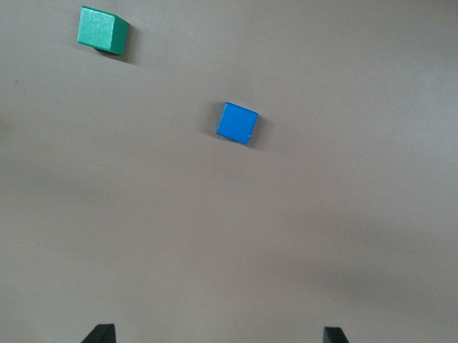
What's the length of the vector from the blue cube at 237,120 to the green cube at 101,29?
22.7 cm

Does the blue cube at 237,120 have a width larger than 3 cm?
yes

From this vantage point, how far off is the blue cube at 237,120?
52.7 cm

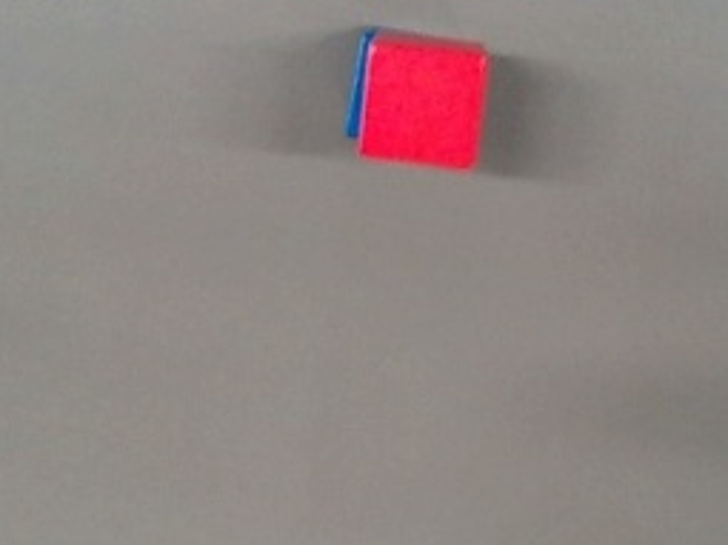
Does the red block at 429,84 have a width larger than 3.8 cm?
yes

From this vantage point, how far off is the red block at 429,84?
46.8 cm

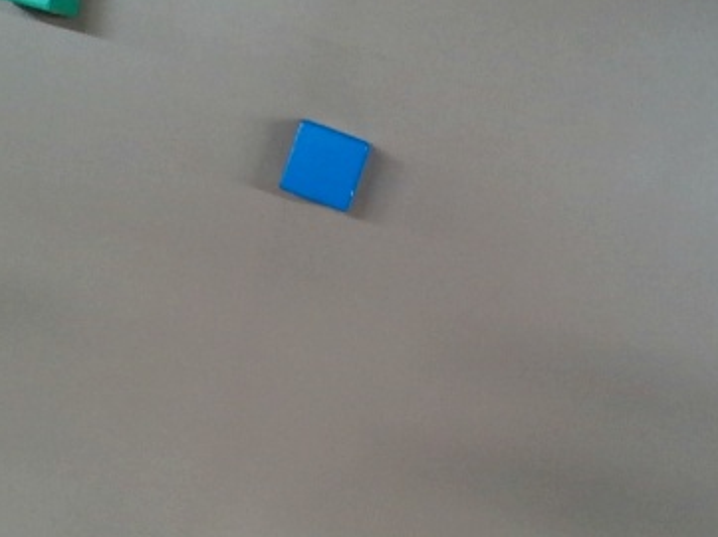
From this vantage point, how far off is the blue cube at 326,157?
52.4 cm

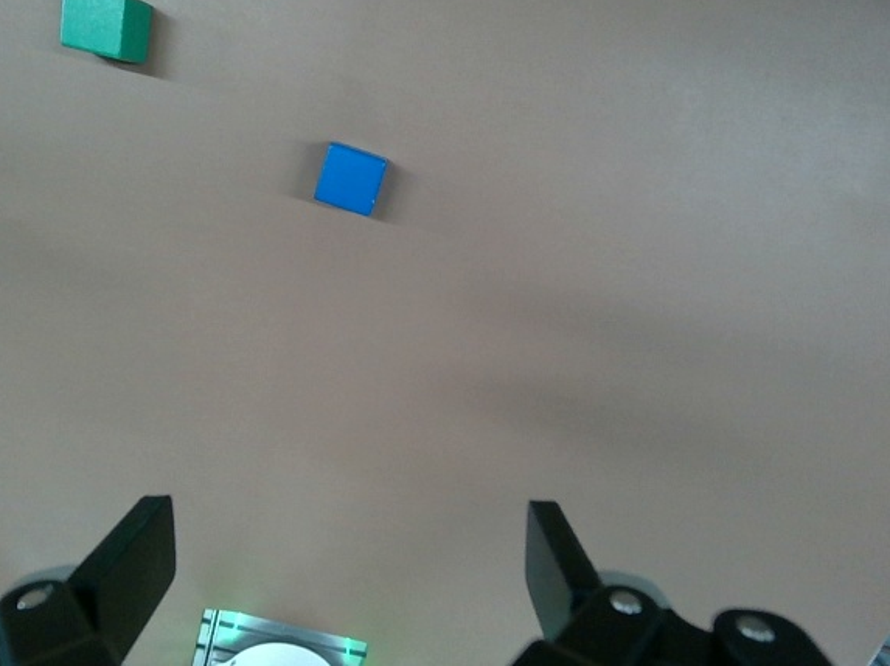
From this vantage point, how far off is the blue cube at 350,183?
50.6 cm

